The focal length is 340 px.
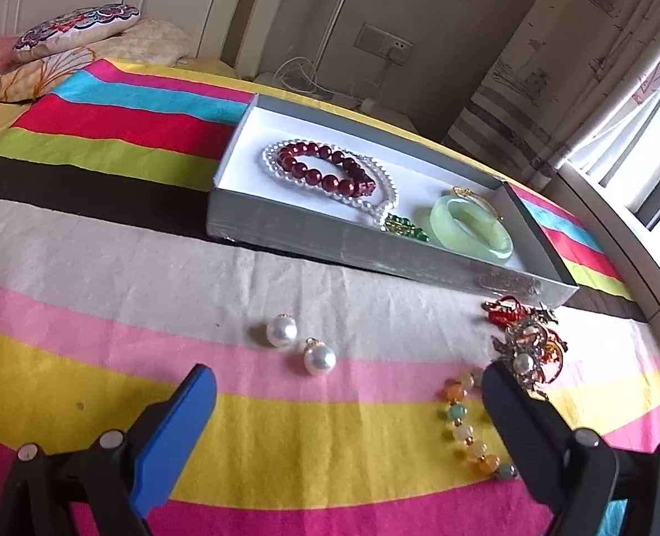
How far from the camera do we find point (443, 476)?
0.128m

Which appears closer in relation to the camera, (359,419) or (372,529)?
(372,529)

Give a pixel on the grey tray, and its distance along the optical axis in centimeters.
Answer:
[294,230], 18.1 centimeters

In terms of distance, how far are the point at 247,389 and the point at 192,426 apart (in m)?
0.041

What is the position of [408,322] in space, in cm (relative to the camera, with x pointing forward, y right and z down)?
(19.0, 4.4, 3.1)

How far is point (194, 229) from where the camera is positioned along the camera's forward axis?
0.603ft

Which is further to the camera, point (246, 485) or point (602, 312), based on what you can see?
point (602, 312)

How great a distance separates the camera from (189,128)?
0.261 meters

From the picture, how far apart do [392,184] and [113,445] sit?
27.2cm

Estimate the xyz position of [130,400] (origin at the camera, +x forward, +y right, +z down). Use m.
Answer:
(0.109, -0.078, 0.051)

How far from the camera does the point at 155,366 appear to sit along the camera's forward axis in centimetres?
12.4

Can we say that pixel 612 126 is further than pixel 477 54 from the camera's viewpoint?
No

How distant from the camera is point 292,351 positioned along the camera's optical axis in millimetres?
153

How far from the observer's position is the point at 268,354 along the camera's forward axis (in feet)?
0.484

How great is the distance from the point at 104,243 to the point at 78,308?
1.69 inches

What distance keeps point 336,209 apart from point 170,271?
0.123 metres

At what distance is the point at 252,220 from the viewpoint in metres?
0.175

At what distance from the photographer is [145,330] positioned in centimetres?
13.3
